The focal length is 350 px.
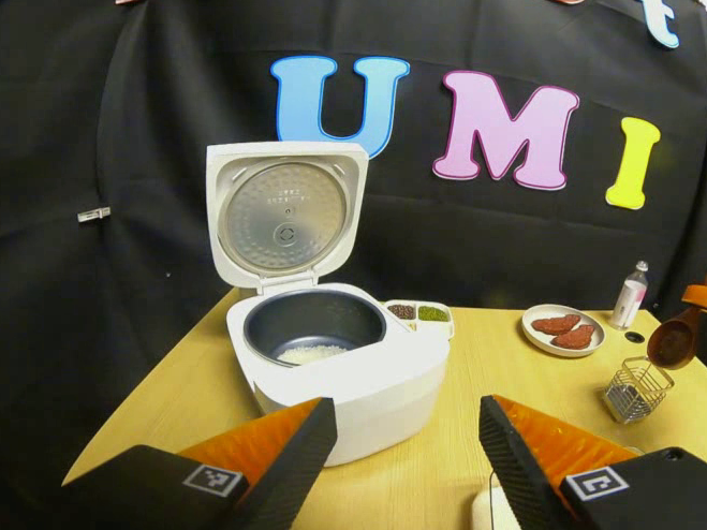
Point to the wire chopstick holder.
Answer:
(636, 388)

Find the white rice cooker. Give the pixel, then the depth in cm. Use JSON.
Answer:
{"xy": [362, 388], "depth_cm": 32.9}

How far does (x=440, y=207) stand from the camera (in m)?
0.820

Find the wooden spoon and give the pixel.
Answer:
(676, 341)

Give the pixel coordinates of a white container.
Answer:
(496, 528)

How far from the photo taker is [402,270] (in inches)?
35.30

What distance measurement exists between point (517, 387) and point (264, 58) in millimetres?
1000

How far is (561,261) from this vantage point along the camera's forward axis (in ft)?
2.739

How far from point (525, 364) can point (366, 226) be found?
1.716ft

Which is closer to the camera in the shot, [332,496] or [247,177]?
[332,496]

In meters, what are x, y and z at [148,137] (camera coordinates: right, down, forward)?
(-0.589, -0.381, 0.773)

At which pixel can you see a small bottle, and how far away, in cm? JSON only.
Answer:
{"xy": [631, 293], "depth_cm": 63.1}

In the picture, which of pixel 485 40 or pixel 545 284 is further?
pixel 545 284

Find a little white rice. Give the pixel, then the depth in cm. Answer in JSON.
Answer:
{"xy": [310, 352], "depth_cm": 57.0}

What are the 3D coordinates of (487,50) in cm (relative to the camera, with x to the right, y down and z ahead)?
(30.6, -59.3, 63.5)

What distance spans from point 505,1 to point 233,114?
783 millimetres

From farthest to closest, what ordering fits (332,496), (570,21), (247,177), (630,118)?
(630,118) → (570,21) → (247,177) → (332,496)

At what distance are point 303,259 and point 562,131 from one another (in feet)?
2.380

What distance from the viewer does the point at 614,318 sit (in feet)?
2.264

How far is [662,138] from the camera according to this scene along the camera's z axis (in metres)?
0.636

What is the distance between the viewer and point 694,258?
2.063 ft

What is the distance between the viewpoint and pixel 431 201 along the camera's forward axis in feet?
2.677

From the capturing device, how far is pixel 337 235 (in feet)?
1.925
